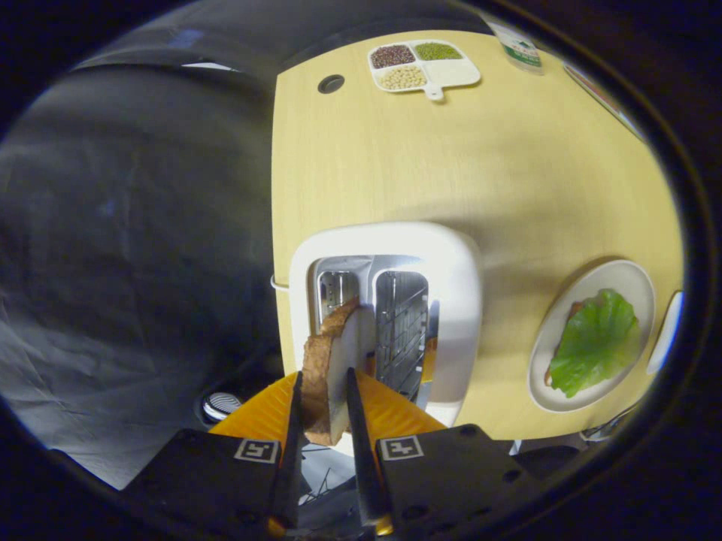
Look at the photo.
(1) Is there a white toaster in this image?
Solution: yes
